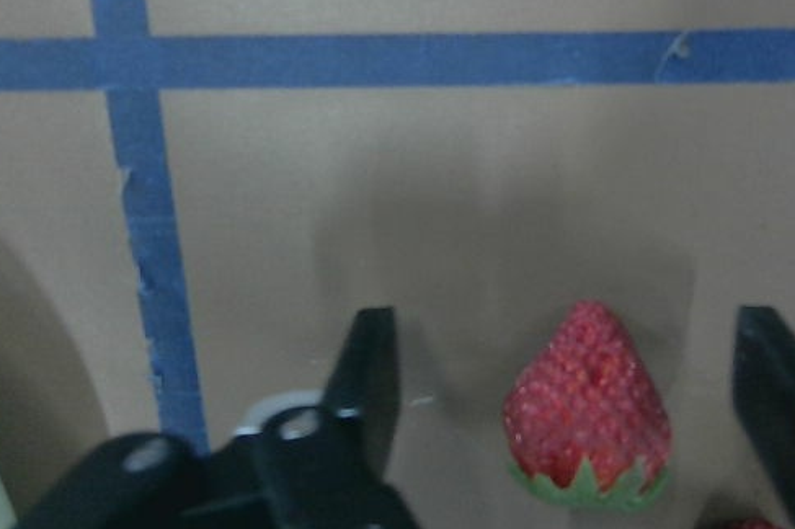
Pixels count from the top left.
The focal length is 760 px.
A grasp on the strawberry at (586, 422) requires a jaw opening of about 2.9cm.
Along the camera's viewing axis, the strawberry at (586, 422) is 13.4cm out.
